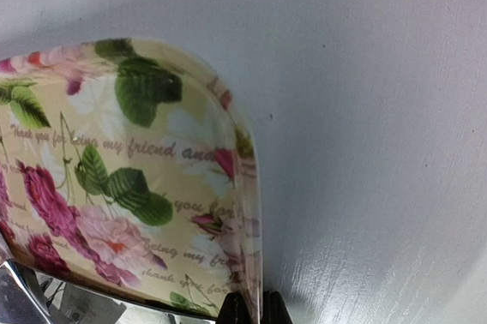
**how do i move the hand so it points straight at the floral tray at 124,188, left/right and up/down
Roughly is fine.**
Correction is 43 millimetres left and 41 millimetres up.

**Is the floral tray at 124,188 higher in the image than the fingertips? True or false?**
True.

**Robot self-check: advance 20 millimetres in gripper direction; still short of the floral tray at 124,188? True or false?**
False

